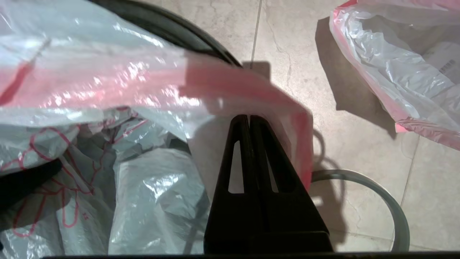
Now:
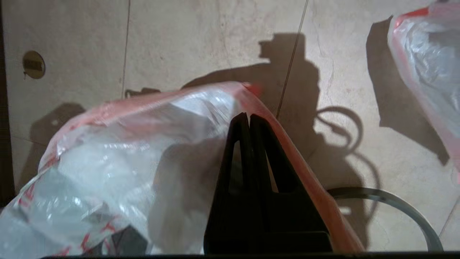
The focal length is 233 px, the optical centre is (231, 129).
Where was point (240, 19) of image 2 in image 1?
[202, 23]
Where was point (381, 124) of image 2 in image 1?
[337, 108]
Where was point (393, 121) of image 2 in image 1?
[347, 105]
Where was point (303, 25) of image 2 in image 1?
[259, 25]
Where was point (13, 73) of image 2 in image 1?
out of view
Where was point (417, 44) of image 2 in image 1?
[354, 31]
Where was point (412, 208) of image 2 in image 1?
[375, 183]
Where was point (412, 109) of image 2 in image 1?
[361, 92]
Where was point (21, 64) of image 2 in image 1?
out of view
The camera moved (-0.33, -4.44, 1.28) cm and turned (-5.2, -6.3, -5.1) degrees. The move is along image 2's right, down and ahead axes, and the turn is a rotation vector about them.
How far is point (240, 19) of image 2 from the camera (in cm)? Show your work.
Same point in image 1: (202, 23)
Lens distortion: small
With the camera's turn undone = (202, 23) rotated by (5.2, 6.3, 5.1) degrees = (238, -4)
Parallax in y = -4 − 19 = -23 px
Pixels from centre = -4 − 129 = -133 px
Depth = (focal length × move down − pixels from centre × move ahead) ÷ parallax = (233 × (-4.44) − (-133) × 1.28) ÷ (-23) = (-1034.52 − (-170.24)) ÷ (-23) = -864.28 ÷ (-23) = 37.6 cm
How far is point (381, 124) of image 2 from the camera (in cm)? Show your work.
Same point in image 1: (337, 108)
Lens distortion: small
With the camera's turn undone = (337, 108) rotated by (5.2, 6.3, 5.1) degrees = (374, 96)
Parallax in y = 96 − 124 = -28 px
Pixels from centre = 96 − 129 = -33 px
Depth = (focal length × move down − pixels from centre × move ahead) ÷ parallax = (233 × (-4.44) − (-33) × 1.28) ÷ (-28) = (-1034.52 − (-42.24)) ÷ (-28) = -992.28 ÷ (-28) = 35.4 cm
